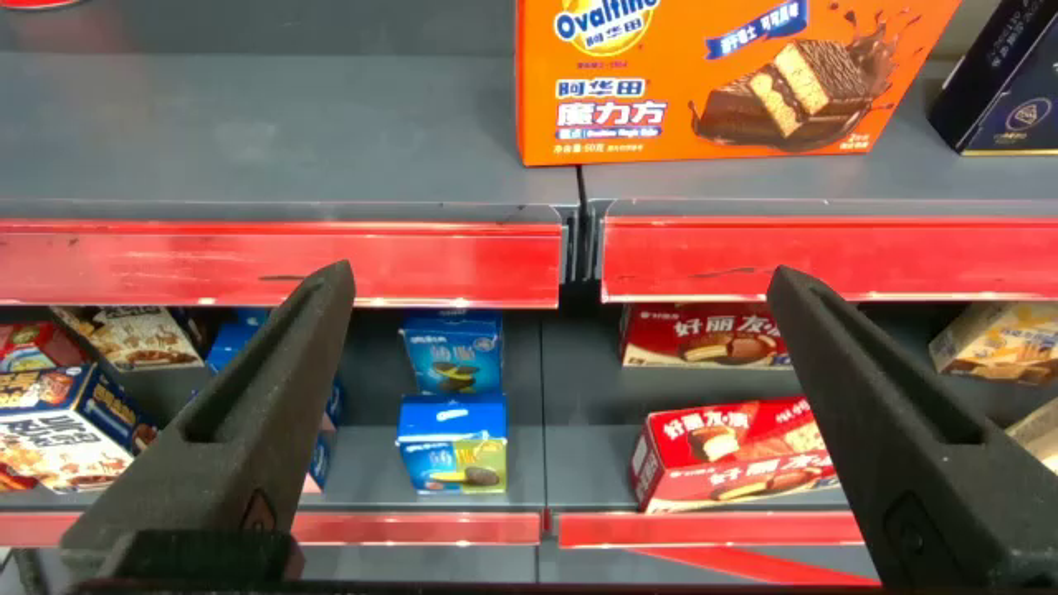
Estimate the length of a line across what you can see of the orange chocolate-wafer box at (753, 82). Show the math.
Real size ≈ 17.5 cm
Opposite edges: (518, 82), (910, 82)
Size in the image = 910 - 518 = 392 px
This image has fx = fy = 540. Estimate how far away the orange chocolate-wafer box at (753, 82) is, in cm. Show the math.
Depth = focal length · real size / size in the image = 540 · 17.5 / 392 = 24.1 cm
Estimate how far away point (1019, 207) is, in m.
0.24
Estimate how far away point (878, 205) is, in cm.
24.7
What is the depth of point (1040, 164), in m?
0.27
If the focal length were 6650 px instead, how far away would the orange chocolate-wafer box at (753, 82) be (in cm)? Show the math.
Depth = focal length · real size / size in the image = 6650 · 17.5 / 392 = 296.9 cm
